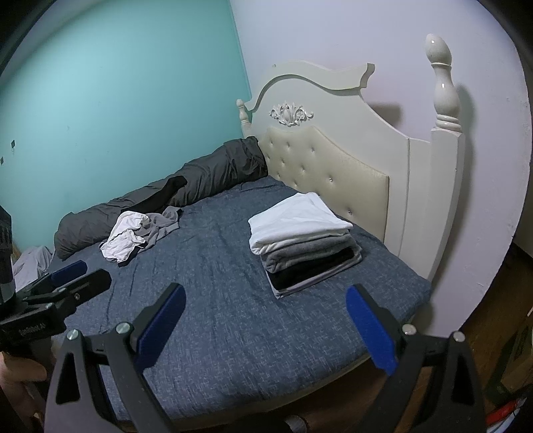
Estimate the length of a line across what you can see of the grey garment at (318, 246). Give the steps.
True size ≈ 23.0 cm
Edge pixels: (262, 264), (352, 237)
Size in pixels = √((352 - 262)² + (264 - 237)²) = 94 px
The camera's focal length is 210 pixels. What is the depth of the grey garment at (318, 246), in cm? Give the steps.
Depth = focal length · true size / size in pixels = 210 · 23.0 / 94 = 51.4 cm
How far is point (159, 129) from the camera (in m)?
1.225
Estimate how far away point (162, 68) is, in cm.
101.6
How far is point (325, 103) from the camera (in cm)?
56.1
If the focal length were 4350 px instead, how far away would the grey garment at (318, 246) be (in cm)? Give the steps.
Depth = focal length · true size / size in pixels = 4350 · 23.0 / 94 = 1064.4 cm
